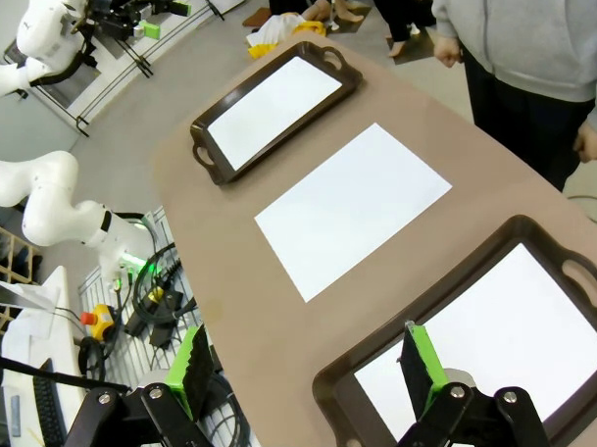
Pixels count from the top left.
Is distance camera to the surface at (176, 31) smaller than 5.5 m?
Yes.
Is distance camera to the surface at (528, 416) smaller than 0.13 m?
Yes.
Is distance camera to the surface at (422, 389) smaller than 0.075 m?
No.
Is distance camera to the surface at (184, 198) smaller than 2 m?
Yes.
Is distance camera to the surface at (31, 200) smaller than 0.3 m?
No.
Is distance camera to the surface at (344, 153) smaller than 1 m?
Yes.
